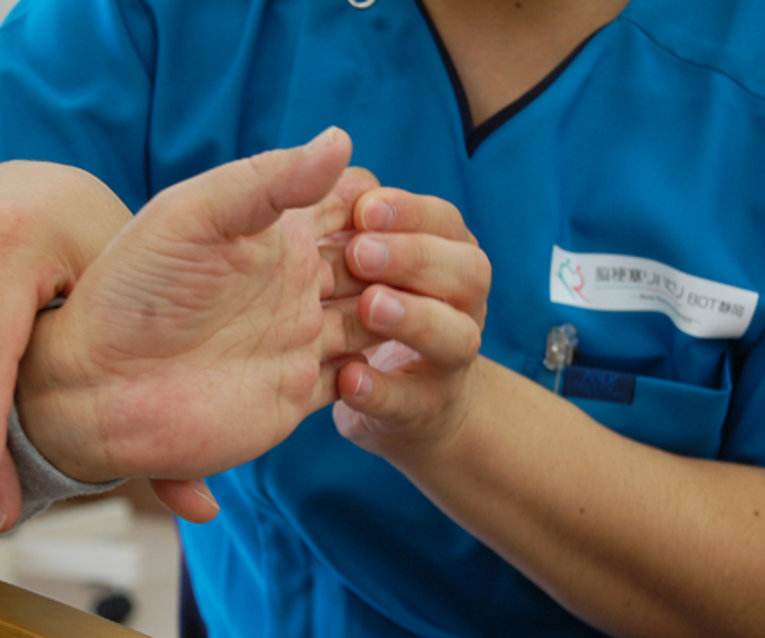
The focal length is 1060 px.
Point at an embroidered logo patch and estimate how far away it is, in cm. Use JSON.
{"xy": [650, 293], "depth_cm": 54.5}
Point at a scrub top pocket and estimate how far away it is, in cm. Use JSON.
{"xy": [662, 410], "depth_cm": 54.3}
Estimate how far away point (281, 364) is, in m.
0.436
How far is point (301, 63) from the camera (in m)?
0.556
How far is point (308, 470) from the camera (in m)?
0.551
